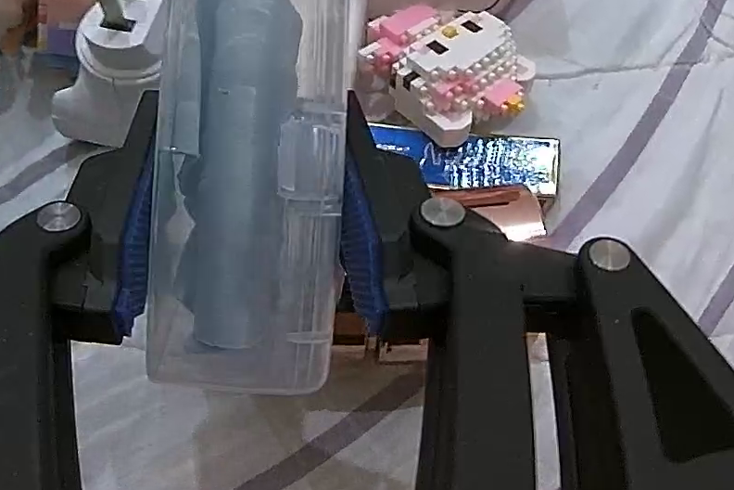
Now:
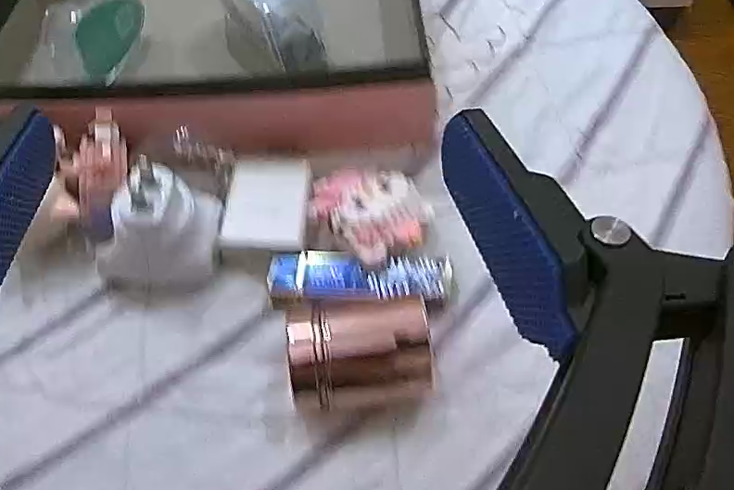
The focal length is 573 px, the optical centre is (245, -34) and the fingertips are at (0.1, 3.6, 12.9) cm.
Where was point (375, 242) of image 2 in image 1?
[458, 101]
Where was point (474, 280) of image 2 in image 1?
[590, 165]
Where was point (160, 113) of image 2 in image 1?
out of view
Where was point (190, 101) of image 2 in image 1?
out of view
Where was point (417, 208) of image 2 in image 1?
[515, 62]
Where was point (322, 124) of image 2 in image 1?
out of view
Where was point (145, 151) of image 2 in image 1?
out of view
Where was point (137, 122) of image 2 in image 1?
out of view
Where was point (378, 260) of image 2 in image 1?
[460, 127]
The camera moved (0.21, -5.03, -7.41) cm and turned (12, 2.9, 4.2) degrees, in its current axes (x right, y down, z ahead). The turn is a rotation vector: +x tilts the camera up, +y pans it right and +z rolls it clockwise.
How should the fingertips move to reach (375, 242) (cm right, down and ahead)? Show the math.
Same point in image 1: (458, 101)
Lens distortion: significant, but it mostly cancels in the depth
Corrected for the turn = (458, 101) rotated by (-12, -2.9, -4.2) degrees = (454, 216)
Disparity in x = 454 - 375 = 79 px
Pixels from centre = 454 - 245 = 209 px
Depth = (focal length · move right - pixels from centre · move ahead) / disparity = (573 · 0.21 - 209 · (-7.41)) / 79 = (120.33 - (-1548.69)) / 79 = 1669.02 / 79 = 21.1 cm
Right of the camera ≈ 5.3 cm
Down from the camera ≈ 11.3 cm
From the fingertips = (right, down, depth) - fingertips = (5.3, 11.3, 21.1) - (0.1, 3.6, 12.9) = (5.2, 7.7, 8.2) cm
Between the fingers? no
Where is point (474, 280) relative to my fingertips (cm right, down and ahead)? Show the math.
Same point in image 1: (590, 165)
Lens distortion: significant, but it mostly cancels in the depth
Corrected for the turn = (590, 165) rotated by (-12, -2.9, -4.2) degrees = (601, 275)
Disparity in x = 601 - 474 = 127 px
Pixels from centre = 601 - 245 = 356 px
Depth = (focal length · move right - pixels from centre · move ahead) / disparity = (573 · 0.21 - 356 · (-7.41)) / 127 = (120.33 - (-2637.96)) / 127 = 2758.29 / 127 = 21.7 cm
Right of the camera ≈ 10.4 cm
Down from the camera ≈ 14.3 cm
From the fingertips = (right, down, depth) - fingertips = (10.4, 14.3, 21.7) - (0.1, 3.6, 12.9) = (10.3, 10.7, 8.8) cm
Between the fingers? no
